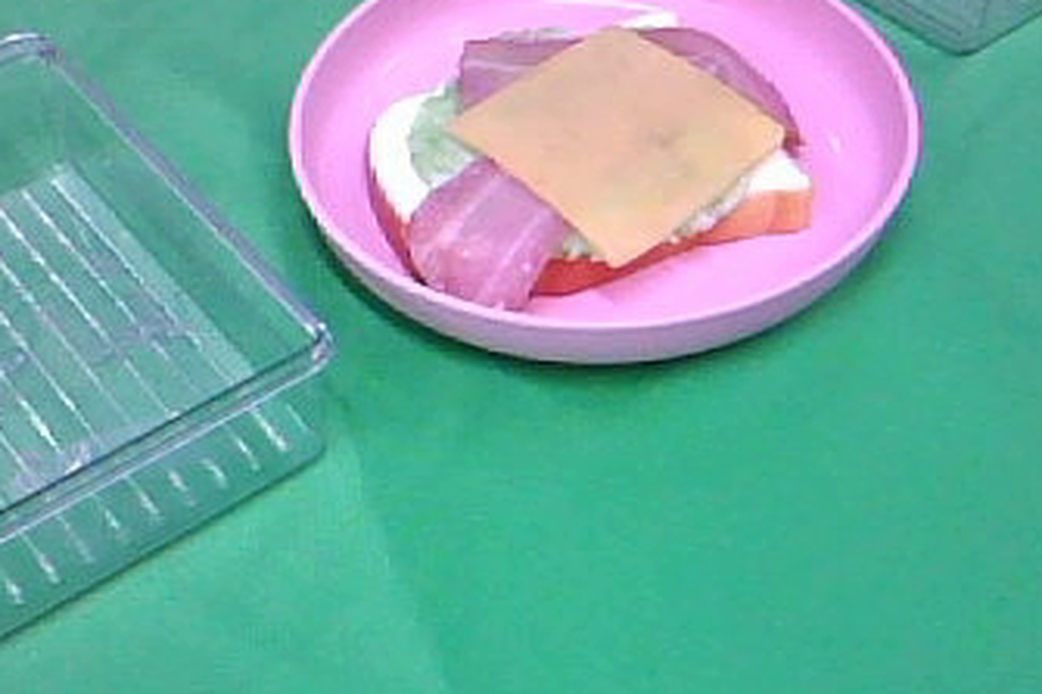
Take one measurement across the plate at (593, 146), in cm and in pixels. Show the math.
Real size ≈ 20.8 cm
Opposite edges: (290, 146), (919, 146)
Size in the image = 919 - 290 = 629 px
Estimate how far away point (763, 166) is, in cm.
50.5
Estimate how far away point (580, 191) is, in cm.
49.0
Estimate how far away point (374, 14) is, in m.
0.558
